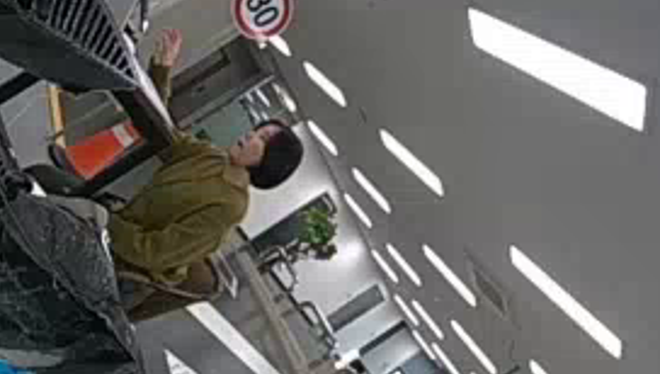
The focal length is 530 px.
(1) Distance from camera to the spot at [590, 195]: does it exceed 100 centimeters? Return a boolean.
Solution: True
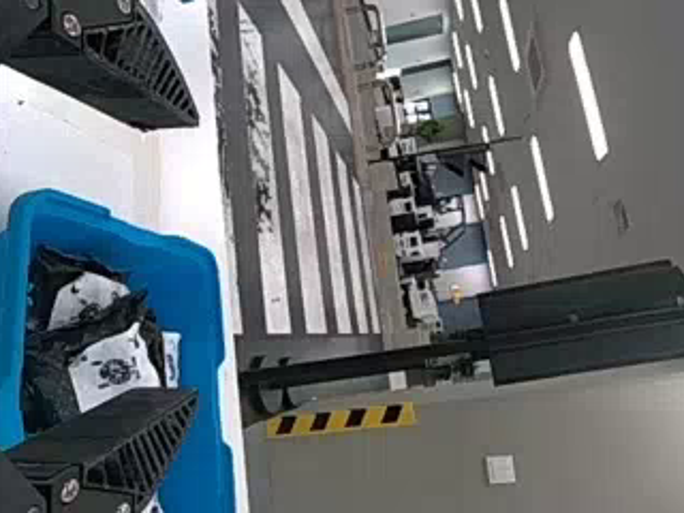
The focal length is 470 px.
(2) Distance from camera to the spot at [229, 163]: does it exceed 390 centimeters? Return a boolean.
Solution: False
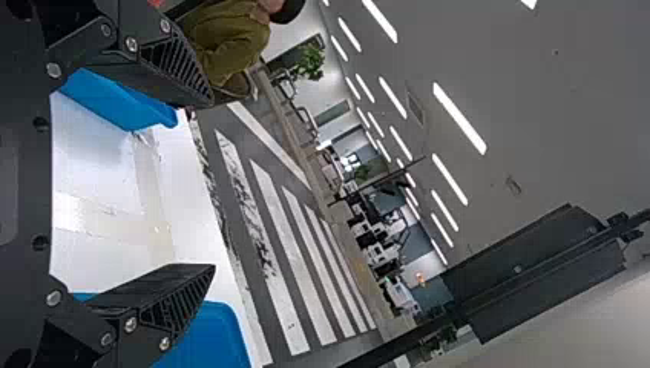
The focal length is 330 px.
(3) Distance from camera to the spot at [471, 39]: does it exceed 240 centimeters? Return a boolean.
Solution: True
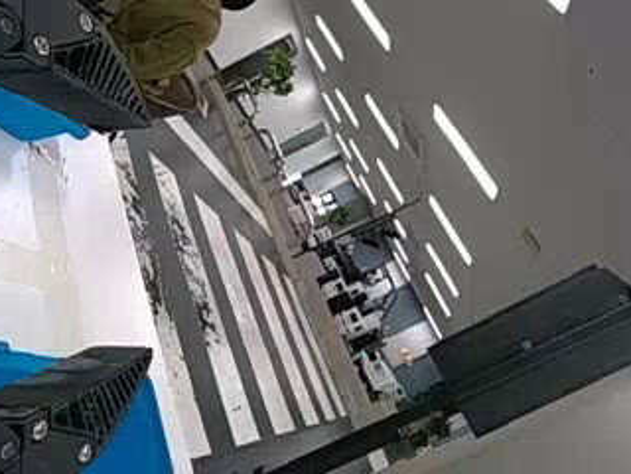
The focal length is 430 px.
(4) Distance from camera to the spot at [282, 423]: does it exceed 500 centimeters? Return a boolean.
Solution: False
